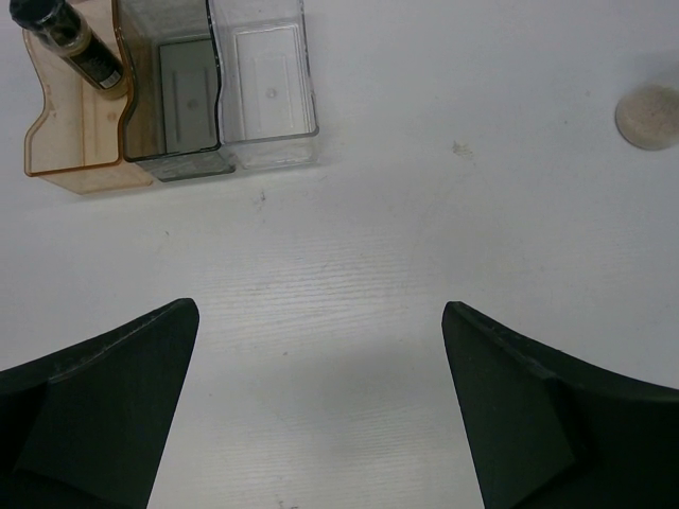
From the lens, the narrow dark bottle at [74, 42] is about thirteen inches away.
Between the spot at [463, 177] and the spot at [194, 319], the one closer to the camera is the spot at [194, 319].
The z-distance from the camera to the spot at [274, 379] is fourteen inches.
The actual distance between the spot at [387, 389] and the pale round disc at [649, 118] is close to fourteen inches.
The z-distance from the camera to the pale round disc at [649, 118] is fifteen inches.
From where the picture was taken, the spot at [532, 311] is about fourteen inches away.
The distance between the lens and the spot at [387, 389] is fourteen inches.
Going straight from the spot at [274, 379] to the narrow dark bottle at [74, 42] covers thirteen inches.
